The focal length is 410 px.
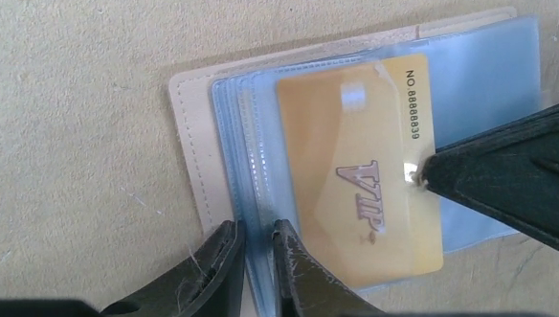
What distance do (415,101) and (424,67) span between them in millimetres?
13

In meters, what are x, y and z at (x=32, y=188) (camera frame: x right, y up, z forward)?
(-0.078, -0.009, 0.129)

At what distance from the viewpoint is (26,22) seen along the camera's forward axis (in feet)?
0.402

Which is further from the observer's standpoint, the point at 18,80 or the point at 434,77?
the point at 434,77

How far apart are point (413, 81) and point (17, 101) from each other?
0.427 ft

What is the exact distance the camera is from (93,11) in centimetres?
12.9

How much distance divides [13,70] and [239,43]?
0.072 meters

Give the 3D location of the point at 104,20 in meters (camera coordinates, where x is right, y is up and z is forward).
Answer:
(-0.056, 0.044, 0.130)

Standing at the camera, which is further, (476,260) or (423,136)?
(476,260)

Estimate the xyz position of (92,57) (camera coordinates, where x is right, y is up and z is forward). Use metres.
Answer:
(-0.060, 0.032, 0.130)

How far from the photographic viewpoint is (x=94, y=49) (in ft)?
0.427

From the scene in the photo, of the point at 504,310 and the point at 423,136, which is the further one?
the point at 504,310

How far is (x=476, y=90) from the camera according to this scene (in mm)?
164

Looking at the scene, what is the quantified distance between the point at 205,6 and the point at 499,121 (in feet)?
0.408

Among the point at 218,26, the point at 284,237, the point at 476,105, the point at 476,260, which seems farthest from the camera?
the point at 476,260

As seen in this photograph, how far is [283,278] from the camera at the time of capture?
9.0 centimetres

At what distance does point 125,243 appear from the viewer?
141 mm

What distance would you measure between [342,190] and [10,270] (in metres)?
0.114

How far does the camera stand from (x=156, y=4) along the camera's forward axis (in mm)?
136

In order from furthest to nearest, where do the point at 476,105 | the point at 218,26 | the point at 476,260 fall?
the point at 476,260
the point at 476,105
the point at 218,26

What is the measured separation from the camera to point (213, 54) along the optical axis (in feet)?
0.476

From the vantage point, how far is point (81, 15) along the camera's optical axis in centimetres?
12.8
